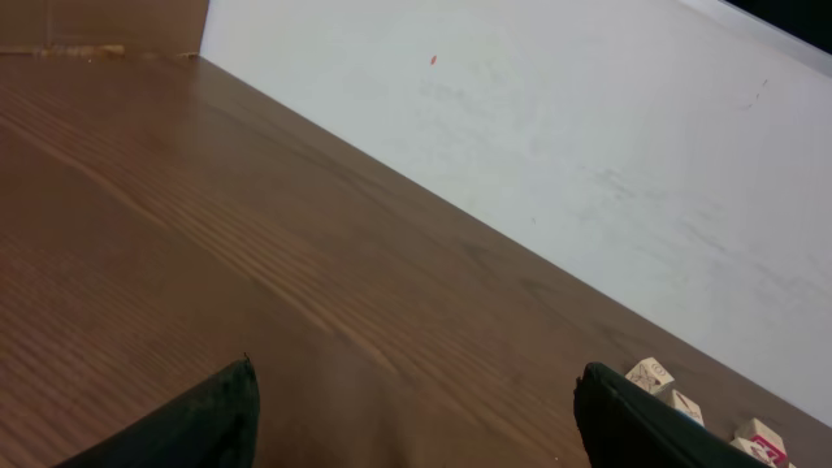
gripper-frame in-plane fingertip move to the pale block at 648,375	Right: 9.4 inches and down: 9.9 inches
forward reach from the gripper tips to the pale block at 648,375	10.1 inches
